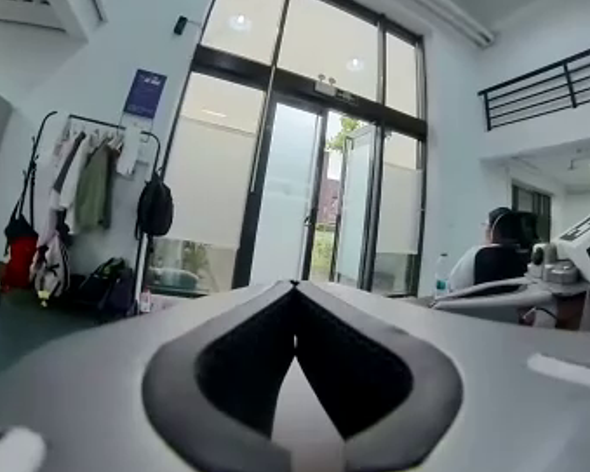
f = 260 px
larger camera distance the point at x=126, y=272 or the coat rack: the point at x=126, y=272
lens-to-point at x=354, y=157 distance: 3.49 meters
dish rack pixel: can't see any dish rack
